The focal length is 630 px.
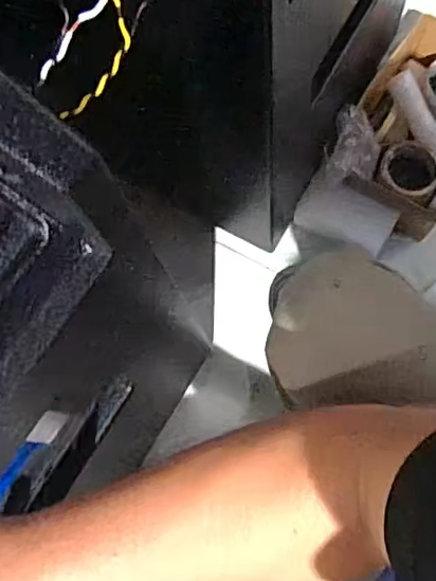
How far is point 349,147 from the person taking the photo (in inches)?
33.05

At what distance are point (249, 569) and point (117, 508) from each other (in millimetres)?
72

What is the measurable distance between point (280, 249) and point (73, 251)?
23.74 inches

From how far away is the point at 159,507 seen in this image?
1.103 ft

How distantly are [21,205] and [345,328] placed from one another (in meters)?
0.216

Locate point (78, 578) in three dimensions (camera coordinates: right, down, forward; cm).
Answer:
(-6.4, 13.5, 32.9)

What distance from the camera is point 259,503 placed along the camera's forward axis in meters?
0.321

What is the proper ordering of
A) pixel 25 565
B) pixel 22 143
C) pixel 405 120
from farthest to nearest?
1. pixel 405 120
2. pixel 25 565
3. pixel 22 143

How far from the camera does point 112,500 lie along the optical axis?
34.6 centimetres

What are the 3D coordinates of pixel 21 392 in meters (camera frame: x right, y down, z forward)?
(-0.115, 0.058, 0.404)

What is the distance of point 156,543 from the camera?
0.330 metres

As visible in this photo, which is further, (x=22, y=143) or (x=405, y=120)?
(x=405, y=120)

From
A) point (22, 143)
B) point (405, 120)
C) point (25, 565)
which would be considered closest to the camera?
point (22, 143)

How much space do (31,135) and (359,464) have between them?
0.220m

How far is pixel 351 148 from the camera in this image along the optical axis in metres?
0.839

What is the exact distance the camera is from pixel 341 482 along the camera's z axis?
1.027 ft

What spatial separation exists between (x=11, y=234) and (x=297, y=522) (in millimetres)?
230

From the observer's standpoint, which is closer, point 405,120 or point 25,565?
point 25,565

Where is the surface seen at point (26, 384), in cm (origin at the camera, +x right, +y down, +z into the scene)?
(-11.3, 5.4, 40.6)

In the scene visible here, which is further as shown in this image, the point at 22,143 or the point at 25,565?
the point at 25,565

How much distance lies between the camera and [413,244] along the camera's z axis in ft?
3.106

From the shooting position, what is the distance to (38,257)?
0.393m

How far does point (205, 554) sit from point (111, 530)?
0.158 ft
